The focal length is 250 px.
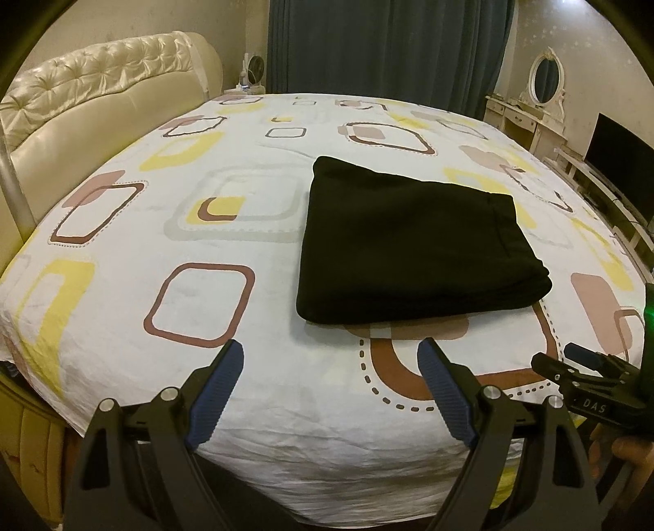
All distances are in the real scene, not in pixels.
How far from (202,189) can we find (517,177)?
803 mm

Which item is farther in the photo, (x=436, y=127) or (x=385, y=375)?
(x=436, y=127)

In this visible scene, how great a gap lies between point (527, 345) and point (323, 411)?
223 millimetres

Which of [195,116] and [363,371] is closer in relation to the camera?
[363,371]

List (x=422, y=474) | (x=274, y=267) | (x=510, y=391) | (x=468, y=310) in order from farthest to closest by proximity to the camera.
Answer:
(x=274, y=267), (x=468, y=310), (x=510, y=391), (x=422, y=474)

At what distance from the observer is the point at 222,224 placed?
1.014 feet

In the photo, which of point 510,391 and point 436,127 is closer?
point 510,391

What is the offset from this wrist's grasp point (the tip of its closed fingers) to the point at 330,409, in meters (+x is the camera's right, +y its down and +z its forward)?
(0.000, 0.065, 0.033)

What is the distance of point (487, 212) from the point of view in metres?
0.27

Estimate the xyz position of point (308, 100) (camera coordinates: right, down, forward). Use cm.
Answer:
(-10.9, -86.3, 103.0)

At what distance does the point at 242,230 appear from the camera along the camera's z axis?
30.0cm

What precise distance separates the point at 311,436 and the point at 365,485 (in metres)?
0.06

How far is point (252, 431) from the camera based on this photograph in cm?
14.9

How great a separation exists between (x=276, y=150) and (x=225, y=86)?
1577mm

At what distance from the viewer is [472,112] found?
7.314ft

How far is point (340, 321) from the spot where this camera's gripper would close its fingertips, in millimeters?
77

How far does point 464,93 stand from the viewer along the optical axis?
81.84 inches

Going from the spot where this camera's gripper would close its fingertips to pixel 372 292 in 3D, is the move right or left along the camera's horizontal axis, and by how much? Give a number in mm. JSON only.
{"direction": "right", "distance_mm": 32}

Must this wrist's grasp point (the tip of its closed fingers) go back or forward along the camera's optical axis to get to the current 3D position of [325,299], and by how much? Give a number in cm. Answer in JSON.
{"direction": "forward", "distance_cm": 6.1}

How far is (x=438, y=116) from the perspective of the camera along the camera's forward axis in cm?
102.7

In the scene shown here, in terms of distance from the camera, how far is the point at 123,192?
1.261 feet

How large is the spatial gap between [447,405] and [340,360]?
0.12 metres

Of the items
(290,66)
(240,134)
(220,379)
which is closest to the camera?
(220,379)

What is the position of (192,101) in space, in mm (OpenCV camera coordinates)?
(-764, -946, 980)

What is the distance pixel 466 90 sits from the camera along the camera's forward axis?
6.715ft

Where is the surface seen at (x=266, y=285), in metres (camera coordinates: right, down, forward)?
(-0.063, 0.012, 0.240)

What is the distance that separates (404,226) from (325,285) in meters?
0.11
